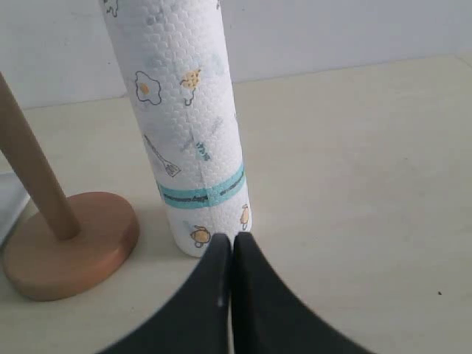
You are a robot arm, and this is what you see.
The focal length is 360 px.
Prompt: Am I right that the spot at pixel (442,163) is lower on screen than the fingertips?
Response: no

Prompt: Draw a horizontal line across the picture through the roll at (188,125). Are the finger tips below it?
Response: yes

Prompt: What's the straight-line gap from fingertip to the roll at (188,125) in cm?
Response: 16.4

